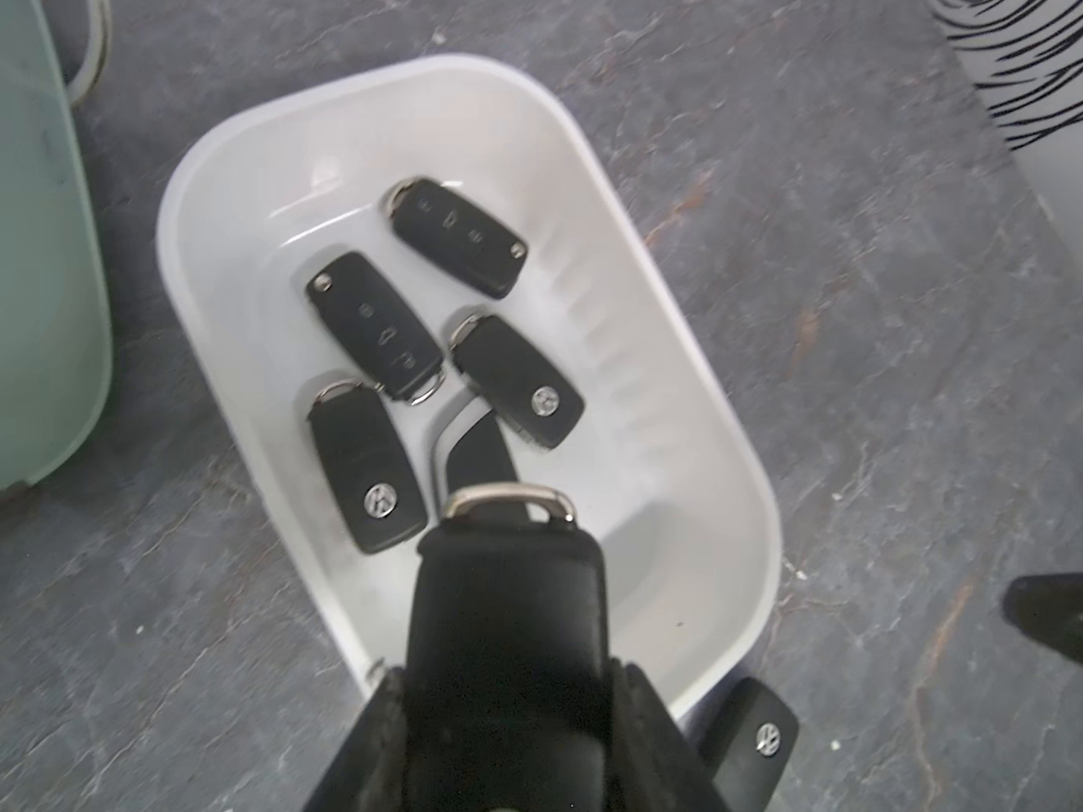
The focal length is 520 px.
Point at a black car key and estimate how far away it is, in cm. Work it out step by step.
Location: (438, 222)
Edge pixels: (393, 191), (517, 278)
Span in pixels = √((517 - 393)² + (278 - 191)²) = 151 px
True span ≈ 7.2 cm
Distance from the camera = focal length · true span / span in pixels = 520 · 7.2 / 151 = 24.8 cm
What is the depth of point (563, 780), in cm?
7.8
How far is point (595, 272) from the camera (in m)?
0.239
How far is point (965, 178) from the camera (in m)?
0.380
